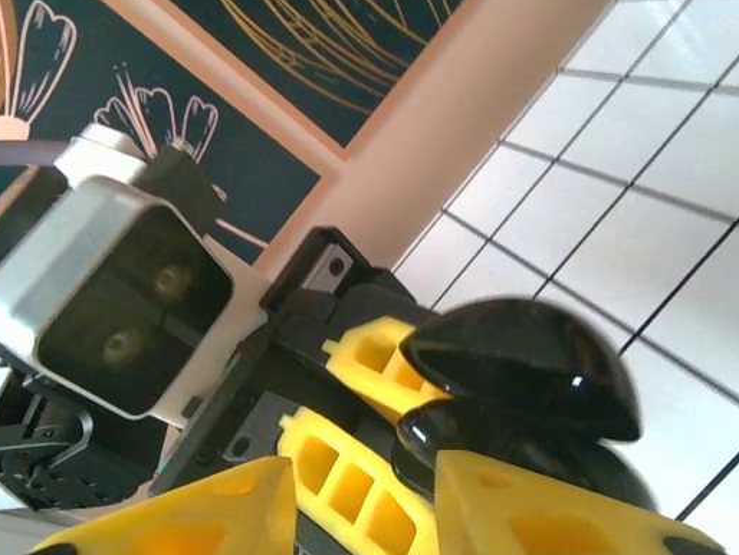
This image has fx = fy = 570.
what is distance of the case at (524,370) to the camera
Give it in centimeters.
Answer:
The camera is 9.2 centimetres from the case at (524,370).
I need the actual distance from the spot at (551,154) to the case at (524,370), not the on-screen one. Give it in centimeters.
Answer:
It's about 51.9 centimetres.
What's the camera depth reading for the spot at (551,154), in centimeters?
Answer:
Estimated at 56.8 centimetres.
